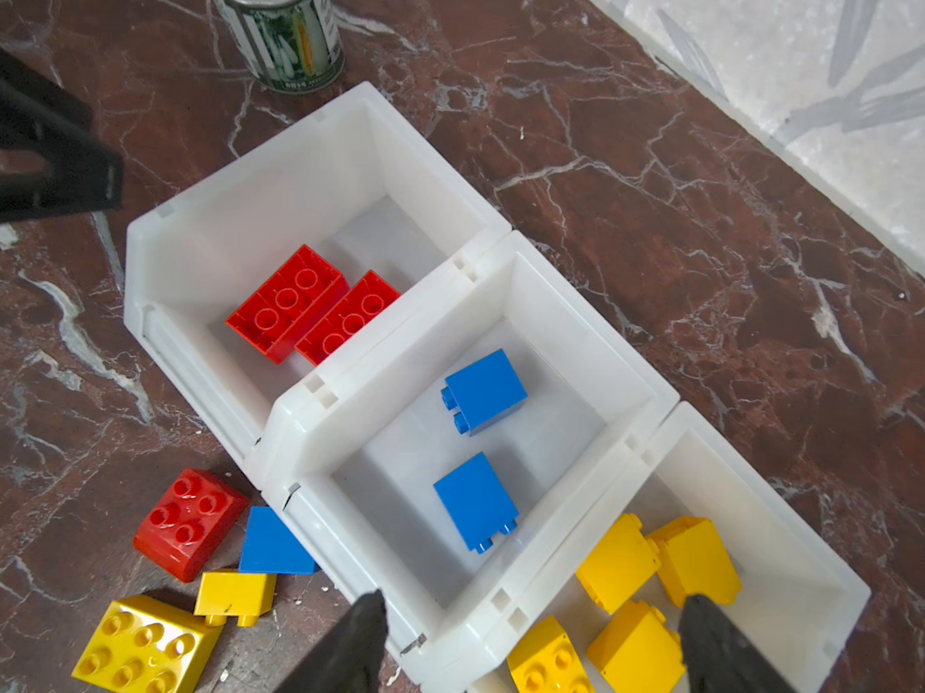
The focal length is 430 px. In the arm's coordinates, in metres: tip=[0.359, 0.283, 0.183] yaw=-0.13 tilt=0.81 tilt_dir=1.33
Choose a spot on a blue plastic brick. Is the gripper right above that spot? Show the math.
Blue plastic brick: at (482, 509)
Spot straight below the gripper: (495, 569)
Error right in the image ≈ -0.005 m
Error up in the image ≈ 0.025 m
Image right, in the arm's axes = (cos(yaw), sin(yaw)) = (cos(-0.13), sin(-0.13)) = (0.992, -0.130)
Image up, in the arm's axes = (-sin(yaw), cos(yaw)) = (0.130, 0.992)
Move = error right * image right + error up * image up = -0.005 * (0.992, -0.130) + 0.025 * (0.130, 0.992) = (-0.002, 0.025) m
New position = tip + move = (0.359, 0.283) + (-0.002, 0.025) = (0.357, 0.308) m
Distance to move = sqrt((-0.002)^2 + 0.025^2) = 0.025 m
Lined up (within 0.02 m)? 0.025 >= 0.02, so no
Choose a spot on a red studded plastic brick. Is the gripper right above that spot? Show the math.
Red studded plastic brick: at (301, 292)
Spot straight below the gripper: (495, 569)
Error right in the image ≈ -0.120 m
Error up in the image ≈ 0.147 m
Image right, in the arm's axes = (cos(yaw), sin(yaw)) = (cos(-0.13), sin(-0.13)) = (0.992, -0.130)
Image up, in the arm's axes = (-sin(yaw), cos(yaw)) = (0.130, 0.992)
Move = error right * image right + error up * image up = -0.120 * (0.992, -0.130) + 0.147 * (0.130, 0.992) = (-0.100, 0.161) m
New position = tip + move = (0.359, 0.283) + (-0.100, 0.161) = (0.259, 0.444) m
Distance to move = sqrt((-0.100)^2 + 0.161^2) = 0.190 m
Lined up (within 0.02 m)? 0.190 >= 0.02, so no
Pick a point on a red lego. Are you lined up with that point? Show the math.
Red lego: at (373, 294)
Spot straight below the gripper: (495, 569)
Error right in the image ≈ -0.075 m
Error up in the image ≈ 0.145 m
Image right, in the arm's axes = (cos(yaw), sin(yaw)) = (cos(-0.13), sin(-0.13)) = (0.992, -0.130)
Image up, in the arm's axes = (-sin(yaw), cos(yaw)) = (0.130, 0.992)
Move = error right * image right + error up * image up = -0.075 * (0.992, -0.130) + 0.145 * (0.130, 0.992) = (-0.056, 0.154) m
New position = tip + move = (0.359, 0.283) + (-0.056, 0.154) = (0.303, 0.437) m
Distance to move = sqrt((-0.056)^2 + 0.154^2) = 0.164 m
Lined up (within 0.02 m)? 0.164 >= 0.02, so no
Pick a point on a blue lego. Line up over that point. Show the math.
Blue lego: at (272, 551)
Spot straight below the gripper: (495, 569)
Error right in the image ≈ -0.116 m
Error up in the image ≈ 0.005 m
Image right, in the arm's axes = (cos(yaw), sin(yaw)) = (cos(-0.13), sin(-0.13)) = (0.992, -0.130)
Image up, in the arm's axes = (-sin(yaw), cos(yaw)) = (0.130, 0.992)
Move = error right * image right + error up * image up = -0.116 * (0.992, -0.130) + 0.005 * (0.130, 0.992) = (-0.114, 0.020) m
New position = tip + move = (0.359, 0.283) + (-0.114, 0.020) = (0.245, 0.303) m
Distance to move = sqrt((-0.114)^2 + 0.020^2) = 0.116 m
Lined up already (within 0.02 m)? 0.116 >= 0.02, so no
